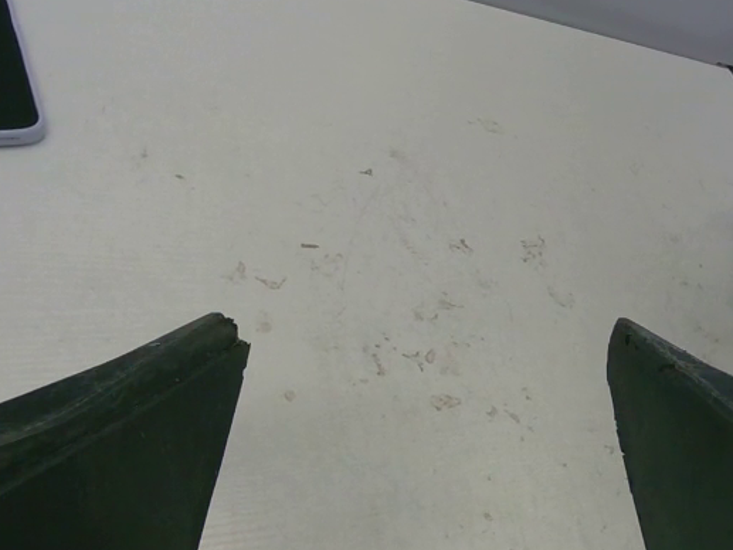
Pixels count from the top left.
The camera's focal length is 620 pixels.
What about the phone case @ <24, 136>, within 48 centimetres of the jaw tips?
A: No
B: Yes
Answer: B
